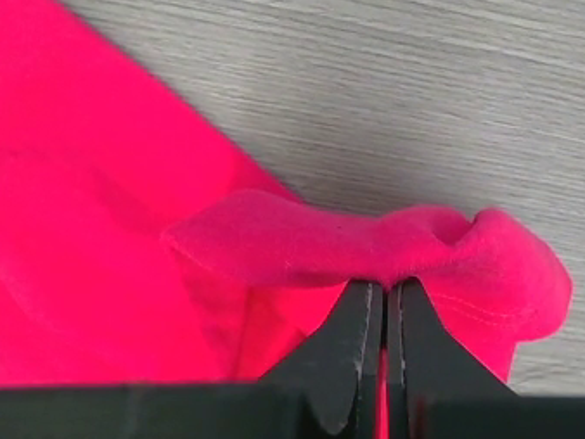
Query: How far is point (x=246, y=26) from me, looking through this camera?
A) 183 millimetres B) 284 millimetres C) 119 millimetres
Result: B) 284 millimetres
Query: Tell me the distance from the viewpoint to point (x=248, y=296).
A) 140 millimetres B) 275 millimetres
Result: B) 275 millimetres
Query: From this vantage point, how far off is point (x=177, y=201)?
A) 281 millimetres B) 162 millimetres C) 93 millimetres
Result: A) 281 millimetres
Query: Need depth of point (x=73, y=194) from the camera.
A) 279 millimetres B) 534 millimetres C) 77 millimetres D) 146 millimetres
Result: A) 279 millimetres
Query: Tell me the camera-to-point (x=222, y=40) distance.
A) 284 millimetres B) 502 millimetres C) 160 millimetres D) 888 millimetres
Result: A) 284 millimetres
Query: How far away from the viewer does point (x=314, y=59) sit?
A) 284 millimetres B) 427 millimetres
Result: A) 284 millimetres
